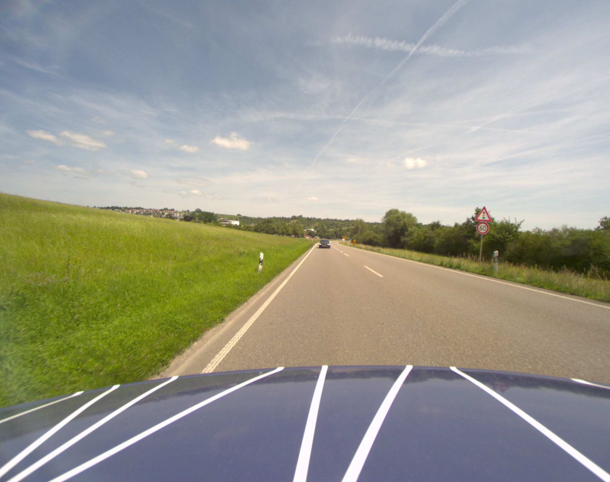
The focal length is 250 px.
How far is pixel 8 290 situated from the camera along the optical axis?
493 cm

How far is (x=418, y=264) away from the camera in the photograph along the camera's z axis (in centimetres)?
1470

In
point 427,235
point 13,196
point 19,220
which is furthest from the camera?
point 427,235

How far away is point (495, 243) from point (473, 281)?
134 feet

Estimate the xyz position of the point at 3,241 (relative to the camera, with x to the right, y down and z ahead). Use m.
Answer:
(-8.94, 0.02, 8.26)

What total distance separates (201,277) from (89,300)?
378 centimetres

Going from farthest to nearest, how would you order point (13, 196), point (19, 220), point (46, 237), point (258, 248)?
point (13, 196)
point (258, 248)
point (19, 220)
point (46, 237)

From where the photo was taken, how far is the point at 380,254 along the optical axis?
25.3m

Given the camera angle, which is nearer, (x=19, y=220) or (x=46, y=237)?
(x=46, y=237)

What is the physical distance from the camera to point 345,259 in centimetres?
1902

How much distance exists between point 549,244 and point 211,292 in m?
44.2

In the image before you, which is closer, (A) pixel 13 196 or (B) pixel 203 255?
(B) pixel 203 255

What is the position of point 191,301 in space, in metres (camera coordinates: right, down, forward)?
(-2.68, 1.45, 6.26)

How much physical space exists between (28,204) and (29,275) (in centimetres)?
2560

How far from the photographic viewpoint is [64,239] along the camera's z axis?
33.0 feet

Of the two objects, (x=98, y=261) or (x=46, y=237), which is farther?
(x=46, y=237)

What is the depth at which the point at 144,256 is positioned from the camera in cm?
1047

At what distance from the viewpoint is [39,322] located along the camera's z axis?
445cm

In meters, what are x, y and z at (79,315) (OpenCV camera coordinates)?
(-4.12, 1.37, 4.96)

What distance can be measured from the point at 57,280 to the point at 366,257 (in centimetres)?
1833

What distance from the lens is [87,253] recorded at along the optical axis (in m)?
8.81

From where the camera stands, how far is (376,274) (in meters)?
11.0

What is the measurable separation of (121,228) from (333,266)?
43.0 ft
